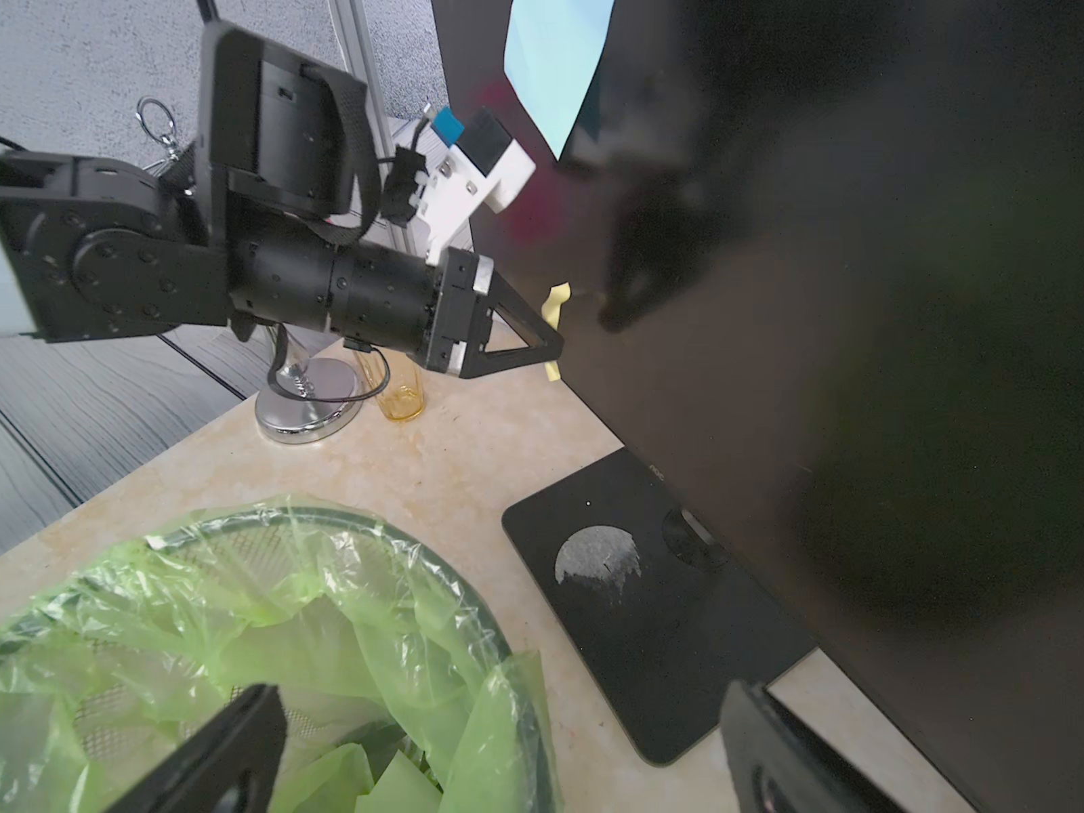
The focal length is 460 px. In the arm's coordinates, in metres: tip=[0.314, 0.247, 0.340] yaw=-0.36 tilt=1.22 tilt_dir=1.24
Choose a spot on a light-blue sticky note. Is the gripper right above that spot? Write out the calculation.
Light-blue sticky note: pixel (557, 29)
Going straight down, the gripper lands at: (524, 750)
Error right in the image ≈ 0.026 m
Error up in the image ≈ 0.246 m
Image right, in the arm's axes = (cos(yaw), sin(yaw)) = (cos(-0.36), sin(-0.36)) = (0.936, -0.352)
Image up, in the arm's axes = (-sin(yaw), cos(yaw)) = (0.352, 0.936)
Move = error right · image right + error up · image up = 0.026 · (0.936, -0.352) + 0.246 · (0.352, 0.936) = (0.111, 0.221) m
Goal = tip + move = (0.314, 0.247) + (0.111, 0.221) = (0.425, 0.468) m
Length of the move = √(0.111² + 0.221²) = 0.247 m
Lined up (within 0.02 m)? 0.247 ≥ 0.02, so no
